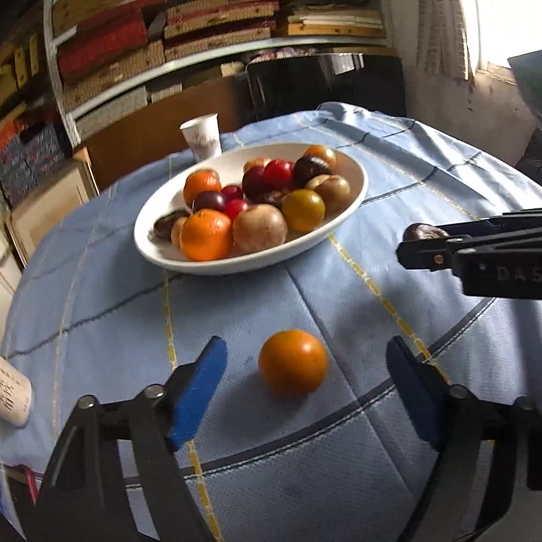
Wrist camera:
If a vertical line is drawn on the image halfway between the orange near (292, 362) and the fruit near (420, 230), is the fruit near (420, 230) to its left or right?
right
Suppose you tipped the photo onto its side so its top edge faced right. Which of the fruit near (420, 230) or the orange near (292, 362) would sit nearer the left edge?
the orange
